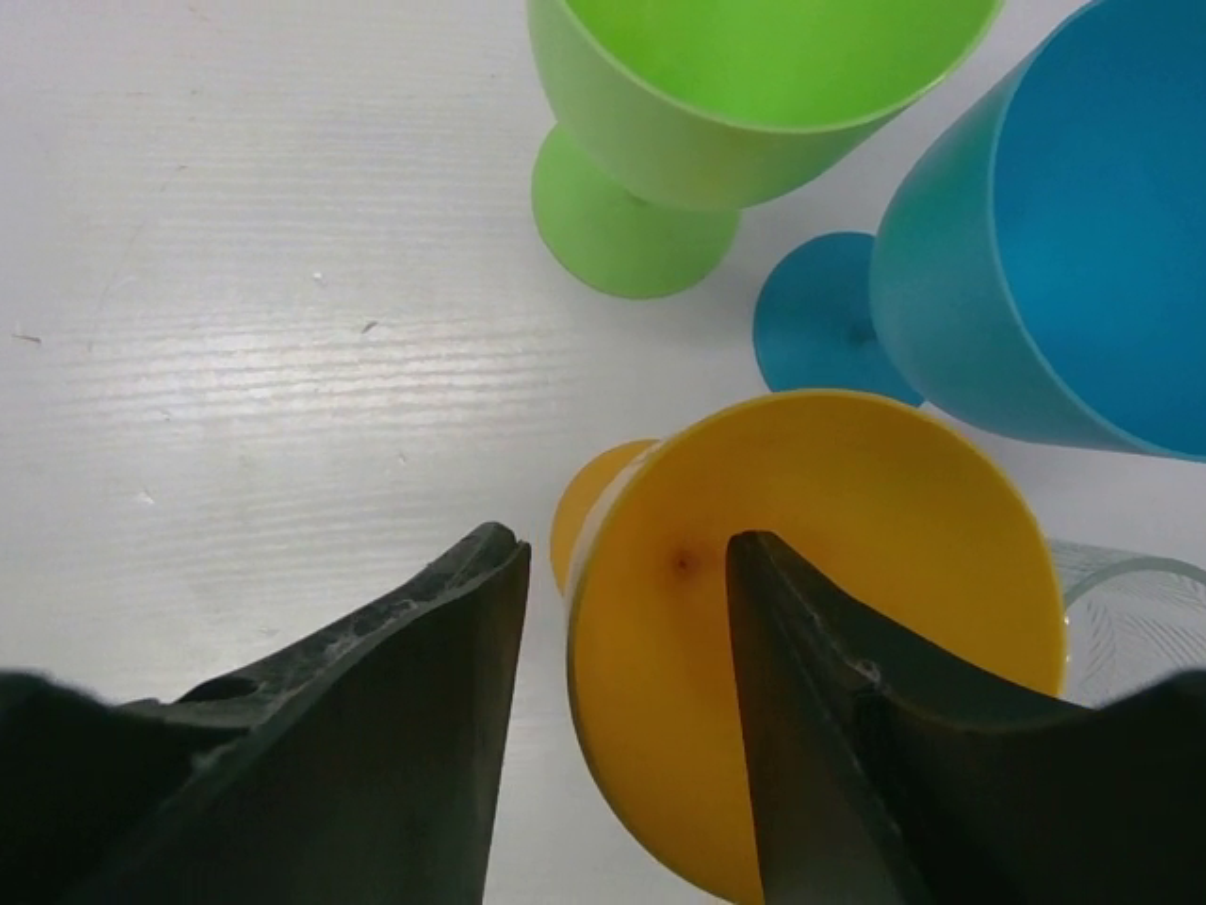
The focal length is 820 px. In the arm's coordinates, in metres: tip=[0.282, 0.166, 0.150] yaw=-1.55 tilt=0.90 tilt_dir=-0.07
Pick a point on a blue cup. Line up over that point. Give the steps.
Blue cup: at (1135, 281)
Spot straight below the gripper: (583, 510)
Gap right in the picture ~ 0.128 m
Gap up in the picture ~ 0.061 m
Picture right, in the arm's axes = (cos(yaw), sin(yaw)) = (cos(-1.55), sin(-1.55)) = (0.021, -1.000)
Picture up, in the arm's axes = (-sin(yaw), cos(yaw)) = (1.000, 0.021)
Move = gap right * picture right + gap up * picture up = 0.128 * (0.021, -1.000) + 0.061 * (1.000, 0.021) = (0.064, -0.127) m
New position = tip + move = (0.282, 0.166) + (0.064, -0.127) = (0.346, 0.039) m
Length of the move = sqrt(0.064**2 + (-0.127)**2) = 0.142 m
Lined up before moving (within 0.02 m)? 0.142 >= 0.02, so no
